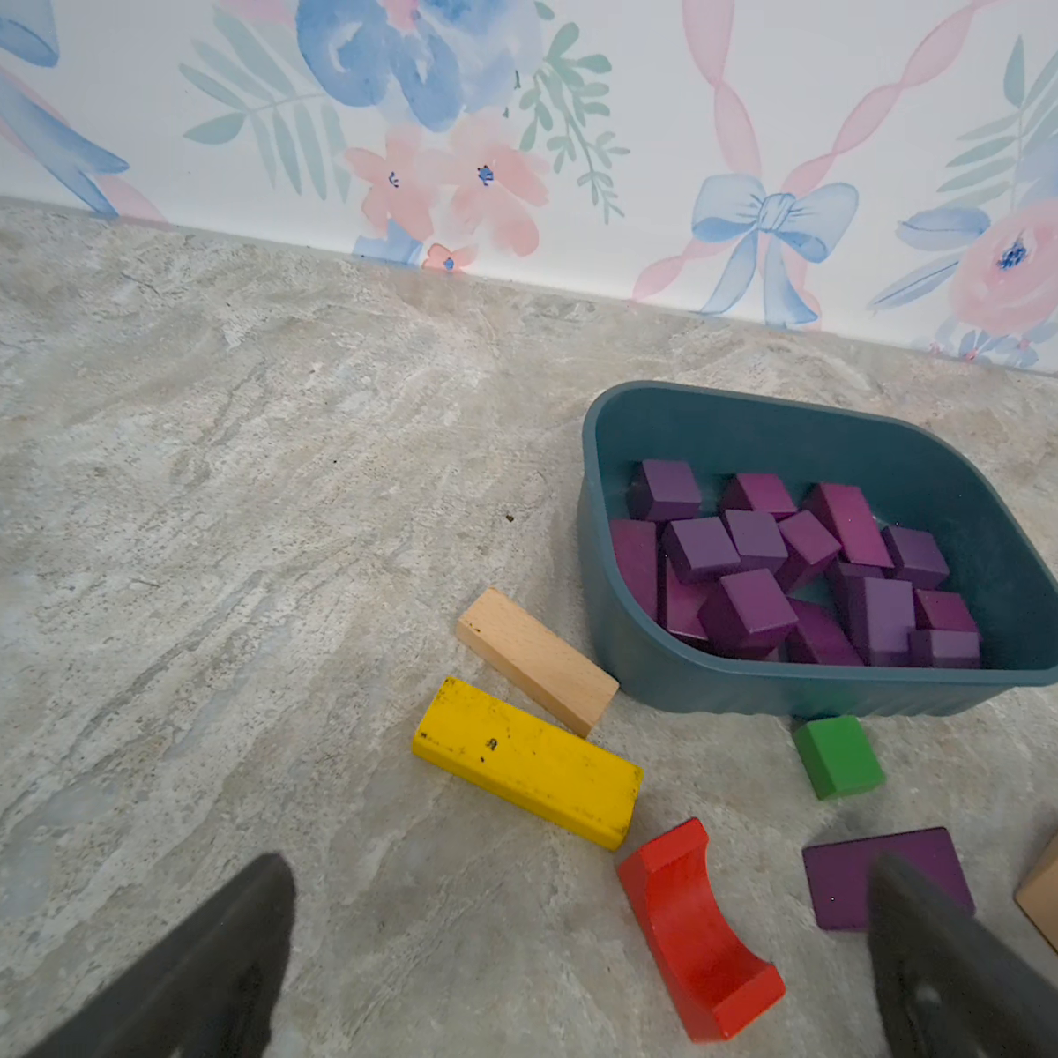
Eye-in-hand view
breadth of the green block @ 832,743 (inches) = 1.3
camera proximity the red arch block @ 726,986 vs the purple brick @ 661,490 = red arch block
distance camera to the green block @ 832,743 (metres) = 0.272
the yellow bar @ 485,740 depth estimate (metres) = 0.235
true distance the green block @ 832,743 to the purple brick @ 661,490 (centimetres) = 14.1
